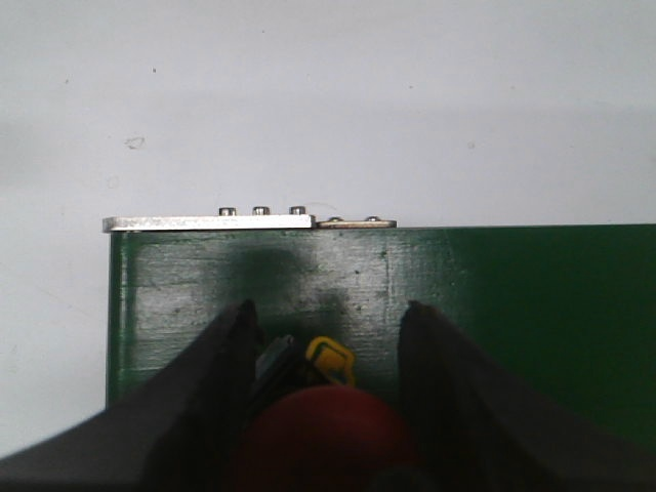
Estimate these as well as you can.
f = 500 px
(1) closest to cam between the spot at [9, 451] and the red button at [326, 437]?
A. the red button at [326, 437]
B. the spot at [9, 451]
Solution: A
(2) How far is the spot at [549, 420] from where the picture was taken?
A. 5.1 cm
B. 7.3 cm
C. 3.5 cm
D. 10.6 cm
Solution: B
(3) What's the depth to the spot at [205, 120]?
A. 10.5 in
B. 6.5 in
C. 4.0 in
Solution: A
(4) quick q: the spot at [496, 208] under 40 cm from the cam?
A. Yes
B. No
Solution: A
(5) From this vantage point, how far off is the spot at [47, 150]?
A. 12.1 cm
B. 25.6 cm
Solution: B
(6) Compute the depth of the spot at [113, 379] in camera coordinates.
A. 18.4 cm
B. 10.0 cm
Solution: A
